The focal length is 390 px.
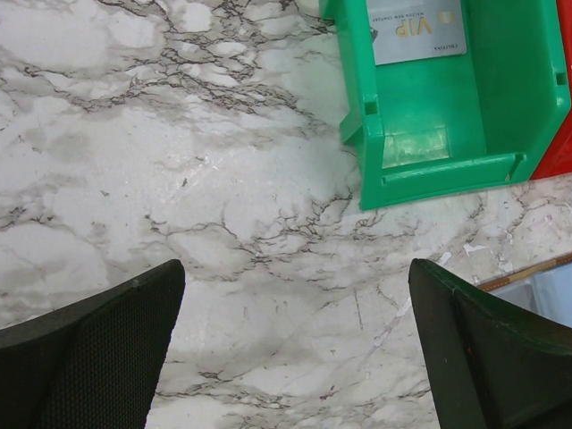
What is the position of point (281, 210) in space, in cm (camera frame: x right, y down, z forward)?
(-0.3, -0.3, 28.4)

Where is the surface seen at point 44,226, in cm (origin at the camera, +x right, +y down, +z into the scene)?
(-16.7, 0.8, 28.1)

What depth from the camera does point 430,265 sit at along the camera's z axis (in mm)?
129

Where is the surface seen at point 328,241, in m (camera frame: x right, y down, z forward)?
(0.032, 0.020, 0.285)

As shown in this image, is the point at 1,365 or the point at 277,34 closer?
the point at 1,365

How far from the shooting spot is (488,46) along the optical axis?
25.8 centimetres

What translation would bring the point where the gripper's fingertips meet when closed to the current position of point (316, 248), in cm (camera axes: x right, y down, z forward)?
(1.9, 0.4, 13.6)

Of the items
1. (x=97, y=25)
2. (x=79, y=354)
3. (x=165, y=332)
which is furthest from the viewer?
(x=97, y=25)

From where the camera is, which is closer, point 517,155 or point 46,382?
point 46,382

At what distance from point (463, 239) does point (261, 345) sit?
172 mm

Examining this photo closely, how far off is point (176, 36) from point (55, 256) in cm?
17.6

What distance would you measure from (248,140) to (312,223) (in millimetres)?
76

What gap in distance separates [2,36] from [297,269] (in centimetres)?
25.8

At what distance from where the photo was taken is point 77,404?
0.084 meters

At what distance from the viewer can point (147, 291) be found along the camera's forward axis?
11.9cm

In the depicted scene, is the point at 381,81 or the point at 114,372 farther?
the point at 381,81

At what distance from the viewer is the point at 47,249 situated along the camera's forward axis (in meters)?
0.281

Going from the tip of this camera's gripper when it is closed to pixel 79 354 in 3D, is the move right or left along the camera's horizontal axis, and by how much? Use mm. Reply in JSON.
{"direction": "left", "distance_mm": 48}

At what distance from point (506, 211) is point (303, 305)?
0.172m

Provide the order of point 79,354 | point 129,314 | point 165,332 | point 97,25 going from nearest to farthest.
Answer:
point 79,354 < point 129,314 < point 165,332 < point 97,25

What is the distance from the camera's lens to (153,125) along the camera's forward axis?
28.1 cm

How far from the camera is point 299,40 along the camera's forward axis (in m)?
0.282

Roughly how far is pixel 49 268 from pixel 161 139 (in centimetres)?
11.9

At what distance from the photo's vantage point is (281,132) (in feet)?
0.928

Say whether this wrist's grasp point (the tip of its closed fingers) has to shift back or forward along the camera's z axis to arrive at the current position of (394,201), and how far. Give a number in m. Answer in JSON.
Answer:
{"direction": "forward", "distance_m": 0.101}

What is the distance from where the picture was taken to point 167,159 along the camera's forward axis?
282 mm

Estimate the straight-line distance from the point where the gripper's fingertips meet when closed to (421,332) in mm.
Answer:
51
